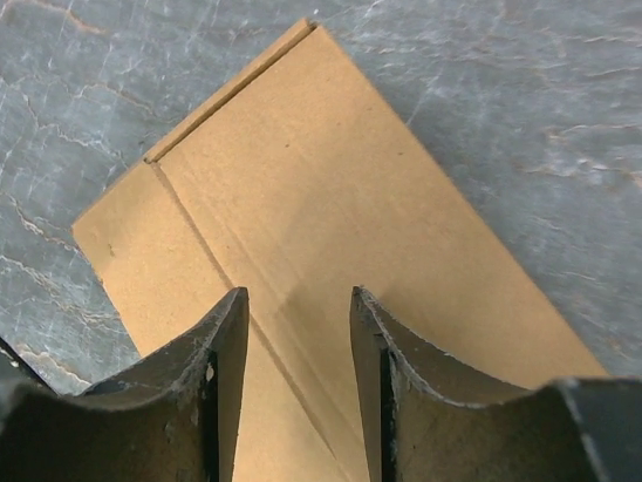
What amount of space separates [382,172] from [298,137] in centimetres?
3.6

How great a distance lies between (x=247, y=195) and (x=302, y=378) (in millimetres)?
73

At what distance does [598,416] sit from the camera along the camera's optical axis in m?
0.033

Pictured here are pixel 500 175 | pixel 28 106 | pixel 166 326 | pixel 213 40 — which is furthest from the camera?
pixel 28 106

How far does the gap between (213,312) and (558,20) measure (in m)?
0.203

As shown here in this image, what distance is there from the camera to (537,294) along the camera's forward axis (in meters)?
0.153

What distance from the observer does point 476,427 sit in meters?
0.047

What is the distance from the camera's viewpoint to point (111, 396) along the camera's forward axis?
0.068 metres

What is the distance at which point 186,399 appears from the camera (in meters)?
0.071

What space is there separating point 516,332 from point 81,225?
180mm

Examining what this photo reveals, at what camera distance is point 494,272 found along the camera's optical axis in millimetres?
157

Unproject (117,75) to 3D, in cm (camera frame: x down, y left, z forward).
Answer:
(-9.7, 11.9, 26.2)

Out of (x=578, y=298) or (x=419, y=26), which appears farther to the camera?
(x=419, y=26)

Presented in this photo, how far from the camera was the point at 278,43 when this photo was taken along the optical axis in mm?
184

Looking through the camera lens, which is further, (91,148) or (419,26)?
(91,148)

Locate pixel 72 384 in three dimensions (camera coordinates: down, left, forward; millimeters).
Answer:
(79, 138, 247)

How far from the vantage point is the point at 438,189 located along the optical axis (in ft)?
0.538

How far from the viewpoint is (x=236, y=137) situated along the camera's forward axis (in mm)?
184

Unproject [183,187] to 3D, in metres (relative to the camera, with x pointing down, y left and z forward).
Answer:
(-0.022, 0.057, 0.187)

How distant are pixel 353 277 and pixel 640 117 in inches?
5.73

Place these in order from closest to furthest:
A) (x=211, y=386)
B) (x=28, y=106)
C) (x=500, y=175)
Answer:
(x=211, y=386) → (x=500, y=175) → (x=28, y=106)

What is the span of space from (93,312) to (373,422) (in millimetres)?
200

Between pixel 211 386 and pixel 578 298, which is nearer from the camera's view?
pixel 211 386
